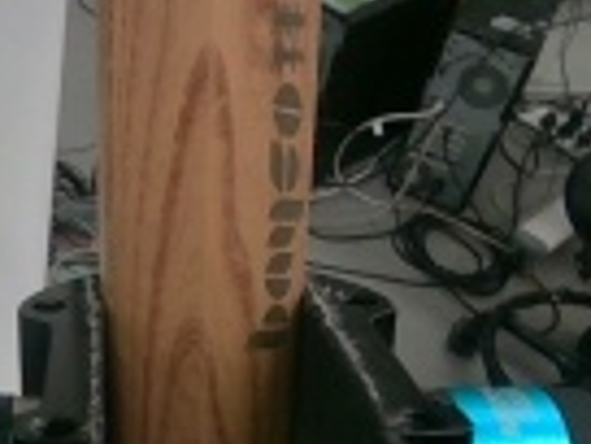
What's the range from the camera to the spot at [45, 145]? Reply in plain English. I'd estimate 17 cm.
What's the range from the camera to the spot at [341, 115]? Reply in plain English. I'd estimate 175 cm.
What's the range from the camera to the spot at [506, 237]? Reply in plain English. I'd estimate 180 cm.
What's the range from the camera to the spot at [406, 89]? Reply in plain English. I'd estimate 185 cm.
